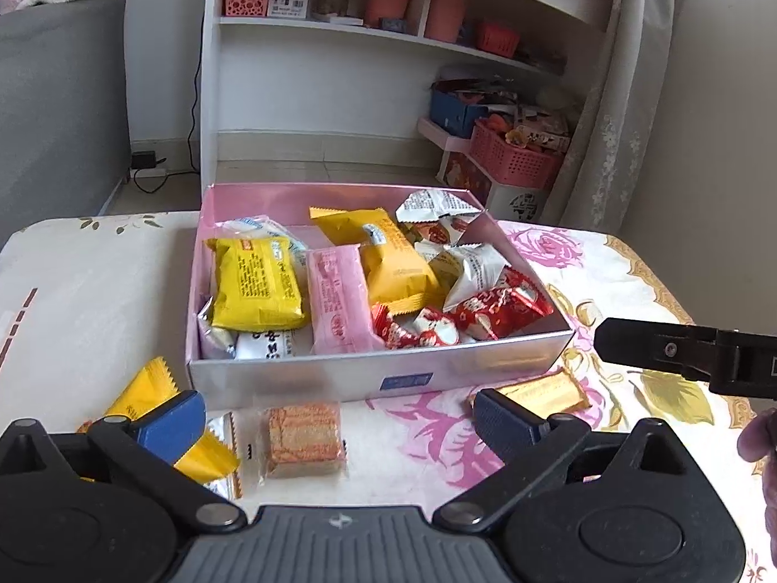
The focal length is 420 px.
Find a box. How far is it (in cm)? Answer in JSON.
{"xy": [229, 384], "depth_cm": 21.9}
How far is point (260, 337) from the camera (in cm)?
25.7
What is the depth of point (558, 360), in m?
0.30
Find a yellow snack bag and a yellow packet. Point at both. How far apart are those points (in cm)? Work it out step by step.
Yellow snack bag: at (257, 298), depth ≈ 25.2 cm
Yellow packet: at (207, 462), depth ≈ 17.0 cm
Difference in the image plane ≈ 7.4 cm
Depth difference = 25.2 - 17.0 = 8.2 cm
Total distance = √(difference in the image plane² + depth difference²) = √(7.4² + 8.2²) = 11.0 cm
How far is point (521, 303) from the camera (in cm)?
26.3
